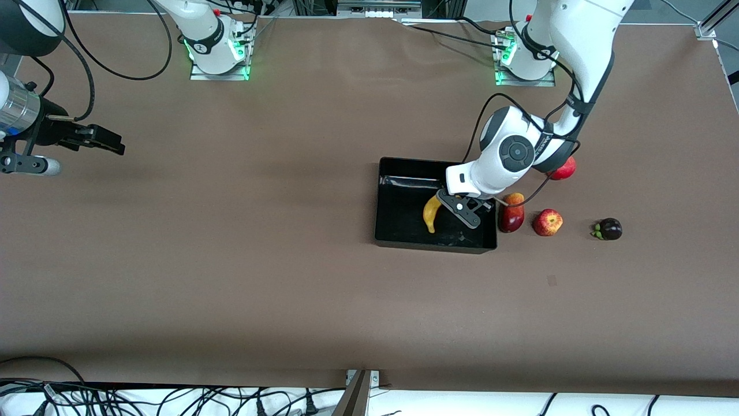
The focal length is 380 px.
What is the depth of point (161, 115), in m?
1.21
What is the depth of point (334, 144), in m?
1.19
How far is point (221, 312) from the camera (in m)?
1.02
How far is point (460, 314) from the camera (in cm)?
102.0
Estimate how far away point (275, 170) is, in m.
1.16
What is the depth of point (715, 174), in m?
1.15
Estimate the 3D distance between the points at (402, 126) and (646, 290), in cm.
83.5
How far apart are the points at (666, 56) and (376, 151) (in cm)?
105.9
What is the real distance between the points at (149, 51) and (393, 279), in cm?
113.5
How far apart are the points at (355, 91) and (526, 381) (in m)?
0.97
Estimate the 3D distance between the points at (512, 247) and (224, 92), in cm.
103.2
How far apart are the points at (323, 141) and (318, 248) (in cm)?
34.3
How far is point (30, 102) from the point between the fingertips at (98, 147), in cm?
20.1
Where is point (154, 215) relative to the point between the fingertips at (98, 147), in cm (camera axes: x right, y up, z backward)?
-9.7, -14.2, -36.3
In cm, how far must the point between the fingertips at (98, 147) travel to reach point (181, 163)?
42.3
